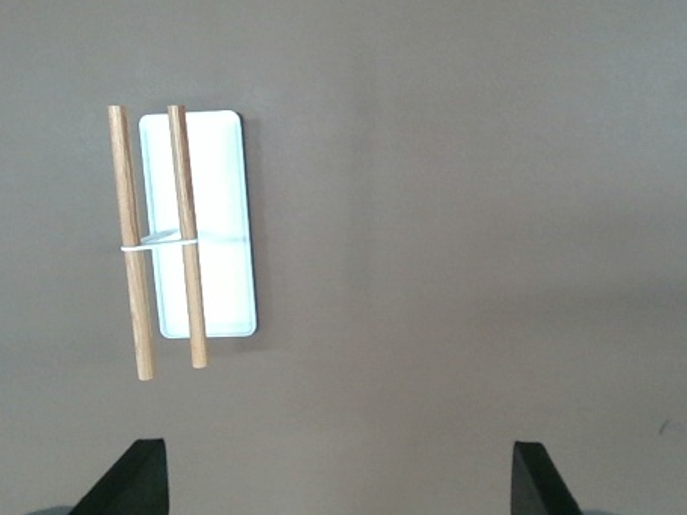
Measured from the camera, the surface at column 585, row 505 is 0.649 m away.
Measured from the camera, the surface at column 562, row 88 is 0.583 m away.
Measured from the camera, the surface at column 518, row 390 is 0.636 m away.
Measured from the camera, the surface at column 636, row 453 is 0.635 m away.
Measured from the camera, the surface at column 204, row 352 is 0.557 m away.
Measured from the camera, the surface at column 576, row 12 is 0.571 m away.
